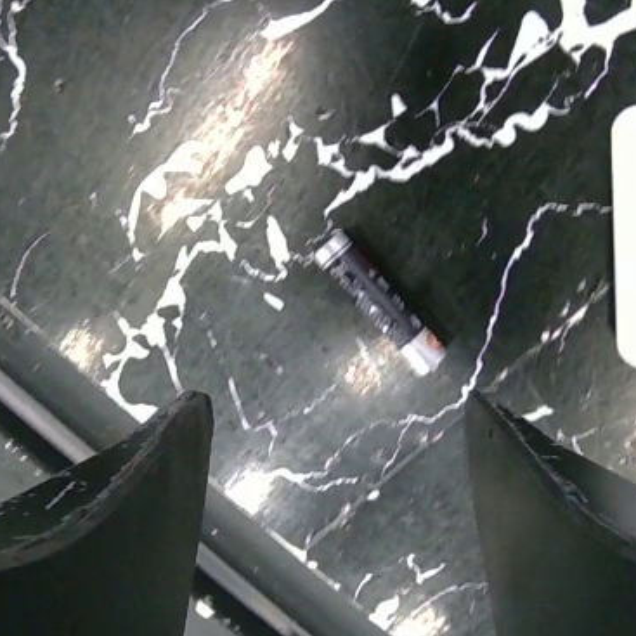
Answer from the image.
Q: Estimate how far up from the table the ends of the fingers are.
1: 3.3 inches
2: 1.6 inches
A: 2
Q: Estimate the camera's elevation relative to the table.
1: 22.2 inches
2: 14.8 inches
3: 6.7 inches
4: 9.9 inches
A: 3
